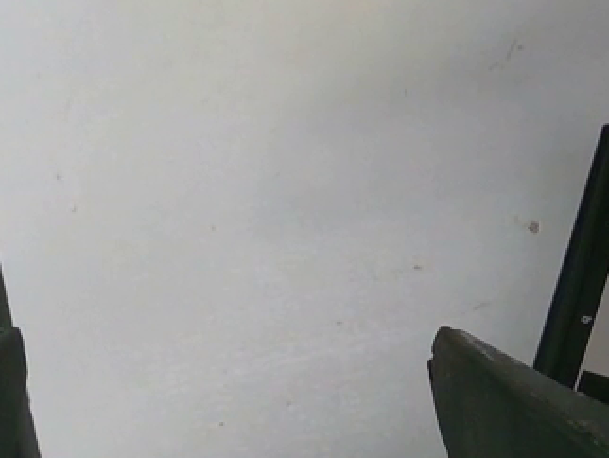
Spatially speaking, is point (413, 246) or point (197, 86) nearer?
point (413, 246)

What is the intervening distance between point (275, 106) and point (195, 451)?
0.159 m

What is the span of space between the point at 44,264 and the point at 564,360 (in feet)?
0.777

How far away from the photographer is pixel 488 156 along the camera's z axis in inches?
11.90

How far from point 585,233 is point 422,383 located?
0.284 ft

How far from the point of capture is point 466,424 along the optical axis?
12.9 centimetres

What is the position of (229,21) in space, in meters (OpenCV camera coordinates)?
(-0.034, -0.092, 0.330)

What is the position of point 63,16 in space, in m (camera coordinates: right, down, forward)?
(-0.117, -0.103, 0.352)

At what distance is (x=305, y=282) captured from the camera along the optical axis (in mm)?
320

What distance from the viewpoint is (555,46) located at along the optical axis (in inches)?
11.69

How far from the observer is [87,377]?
0.347m

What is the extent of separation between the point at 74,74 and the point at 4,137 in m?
0.049

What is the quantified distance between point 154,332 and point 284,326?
6.3 cm

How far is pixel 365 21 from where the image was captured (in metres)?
0.315

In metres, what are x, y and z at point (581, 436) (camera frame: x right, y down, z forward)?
(0.033, 0.025, 0.092)

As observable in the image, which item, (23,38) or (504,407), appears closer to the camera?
(504,407)

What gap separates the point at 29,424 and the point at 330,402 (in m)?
0.155

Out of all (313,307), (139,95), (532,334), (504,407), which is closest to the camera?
(504,407)

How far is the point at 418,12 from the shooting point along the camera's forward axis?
31.0 cm

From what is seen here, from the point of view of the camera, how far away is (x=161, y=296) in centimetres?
33.7

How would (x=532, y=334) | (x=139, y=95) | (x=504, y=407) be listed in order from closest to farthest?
(x=504, y=407) < (x=532, y=334) < (x=139, y=95)

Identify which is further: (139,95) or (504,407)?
(139,95)

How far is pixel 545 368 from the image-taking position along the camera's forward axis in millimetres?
277
